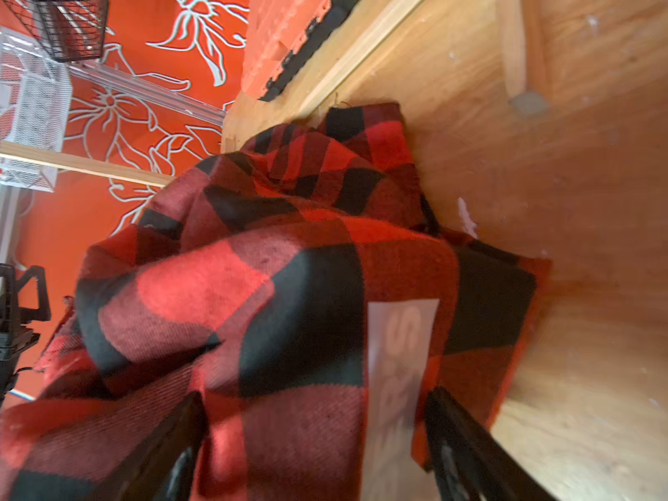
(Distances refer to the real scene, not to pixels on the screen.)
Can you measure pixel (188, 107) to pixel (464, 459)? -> 961 millimeters
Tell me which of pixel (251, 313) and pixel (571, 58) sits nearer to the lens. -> pixel (251, 313)
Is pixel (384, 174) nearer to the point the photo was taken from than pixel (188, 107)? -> yes
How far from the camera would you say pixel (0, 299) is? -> 315 millimeters
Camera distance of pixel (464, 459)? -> 74 millimeters
